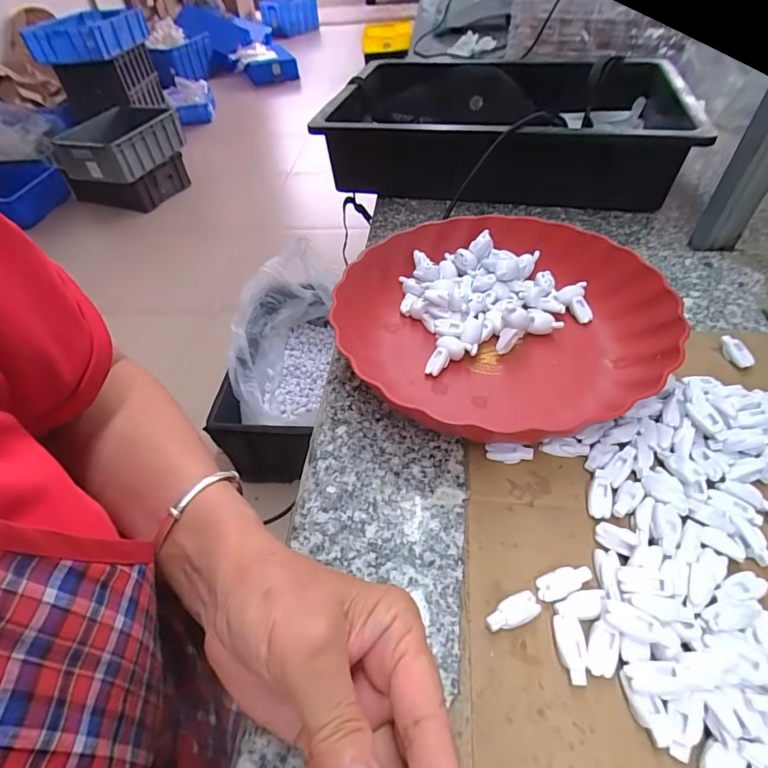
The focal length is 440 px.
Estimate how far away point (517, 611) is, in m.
0.22
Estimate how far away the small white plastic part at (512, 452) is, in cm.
28.5
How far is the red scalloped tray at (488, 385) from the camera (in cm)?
35.8
